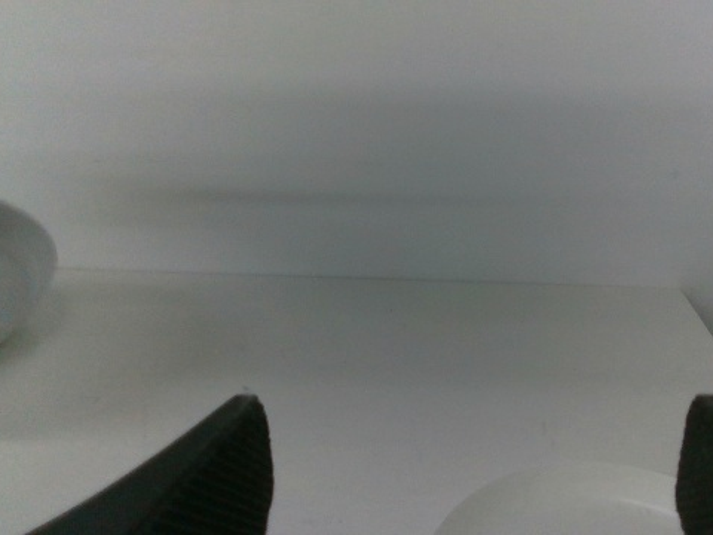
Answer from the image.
Right now, the white bowl at pixel 560,503 is 28 cm from the gripper tips.
